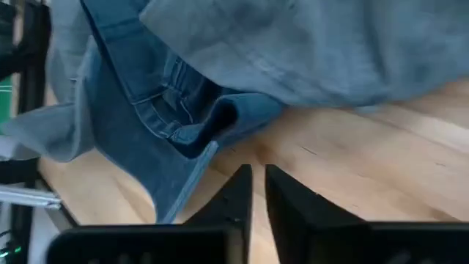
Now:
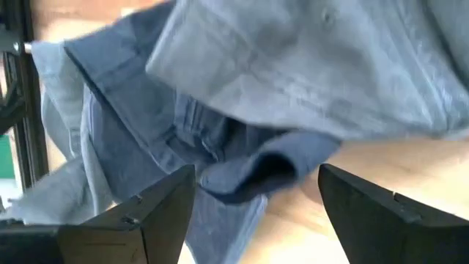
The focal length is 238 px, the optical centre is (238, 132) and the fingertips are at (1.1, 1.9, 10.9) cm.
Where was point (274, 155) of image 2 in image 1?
[228, 104]
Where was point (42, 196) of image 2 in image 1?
[33, 122]
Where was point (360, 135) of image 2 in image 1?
[301, 98]
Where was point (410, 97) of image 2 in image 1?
[340, 74]
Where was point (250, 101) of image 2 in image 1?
[223, 66]
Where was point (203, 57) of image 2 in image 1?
[186, 18]
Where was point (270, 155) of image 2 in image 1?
[225, 103]
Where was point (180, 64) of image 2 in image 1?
[167, 19]
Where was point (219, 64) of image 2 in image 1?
[200, 27]
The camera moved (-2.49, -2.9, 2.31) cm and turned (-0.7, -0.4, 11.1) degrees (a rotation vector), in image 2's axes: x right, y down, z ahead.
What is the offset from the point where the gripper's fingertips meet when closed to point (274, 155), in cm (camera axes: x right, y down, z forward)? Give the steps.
Same point in image 1: (228, 104)
Lens distortion: small
With the camera's turn undone = (228, 104) rotated by (0.7, 0.4, -11.1) degrees = (224, 103)
Shift in y = 103 - 155 = -52 px
Pixels from centre = 103 - 132 = -29 px
Depth = (focal length × move down - pixels from centre × move ahead) / shift = (238 × (-2.9) - (-29) × 2.31) / (-52) = (-690.2 - (-66.99)) / (-52) = -623.21 / (-52) = 12.0 cm
Right of the camera = (x - centre x) × depth / focal length = (274 - 238) × 12.0 / 238 = 1.8 cm
Down from the camera = (y - centre y) × depth / focal length = (155 - 132) × 12.0 / 238 = 1.2 cm
From the fingertips = (right, down, depth) - fingertips = (1.8, 1.2, 12.0) - (1.1, 1.9, 10.9) = (0.7, -0.7, 1.1) cm
If I closed now, would that point be between the fingertips? maybe
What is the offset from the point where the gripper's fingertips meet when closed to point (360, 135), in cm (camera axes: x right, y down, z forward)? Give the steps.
Same point in image 1: (301, 98)
Lens distortion: small
With the camera's turn undone = (301, 98) rotated by (0.7, 0.4, -11.1) degrees = (295, 83)
Shift in x = 295 - 360 = -65 px
Pixels from centre = 295 - 238 = 57 px
Depth = (focal length × move right - pixels from centre × move ahead) / shift = (238 × (-2.49) - 57 × 2.31) / (-65) = (-592.62 - 131.67) / (-65) = -724.29 / (-65) = 11.1 cm
Right of the camera = (x - centre x) × depth / focal length = (360 - 238) × 11.1 / 238 = 5.7 cm
Down from the camera = (y - centre y) × depth / focal length = (135 - 132) × 11.1 / 238 = 0.1 cm
From the fingertips = (right, down, depth) - fingertips = (5.7, 0.1, 11.1) - (1.1, 1.9, 10.9) = (4.6, -1.8, 0.2) cm
If I closed now, would that point be between the fingertips? maybe
